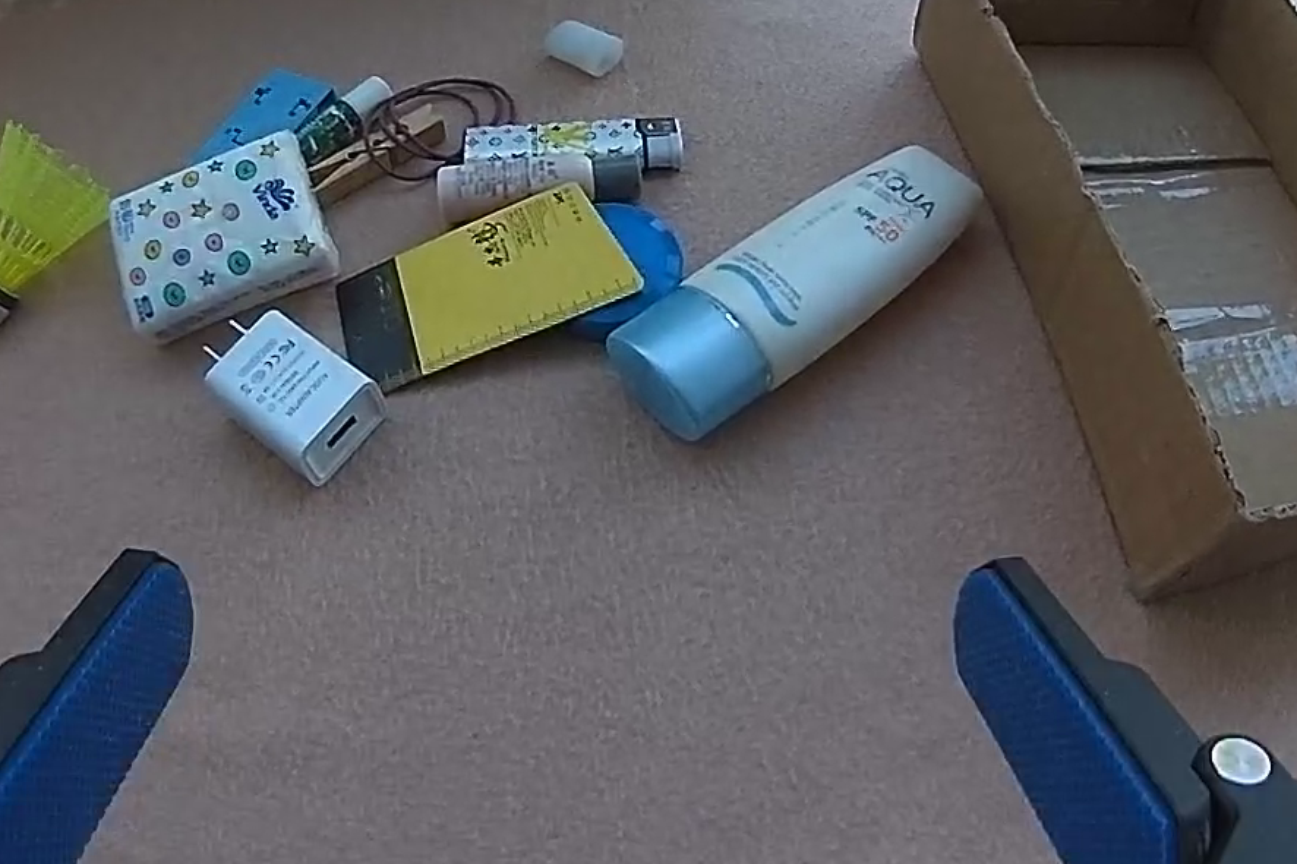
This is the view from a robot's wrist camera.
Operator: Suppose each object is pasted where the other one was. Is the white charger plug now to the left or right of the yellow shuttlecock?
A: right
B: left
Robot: B
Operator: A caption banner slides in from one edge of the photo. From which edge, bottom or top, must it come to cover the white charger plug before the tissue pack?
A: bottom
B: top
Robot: A
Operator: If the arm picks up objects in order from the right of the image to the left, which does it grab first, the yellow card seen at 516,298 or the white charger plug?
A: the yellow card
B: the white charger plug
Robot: A
